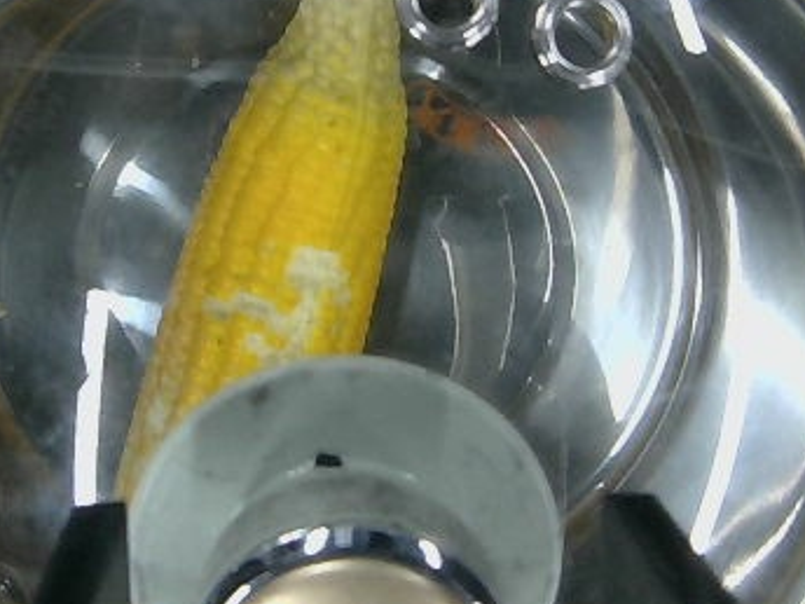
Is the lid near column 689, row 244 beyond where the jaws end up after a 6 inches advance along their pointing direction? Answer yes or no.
No
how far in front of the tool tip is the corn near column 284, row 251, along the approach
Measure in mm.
86 millimeters
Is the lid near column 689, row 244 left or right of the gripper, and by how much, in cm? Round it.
8 centimeters to the right
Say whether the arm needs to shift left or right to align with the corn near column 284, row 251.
Left
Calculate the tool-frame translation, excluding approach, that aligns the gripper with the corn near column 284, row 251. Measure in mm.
12 millimeters to the left and 29 millimeters up
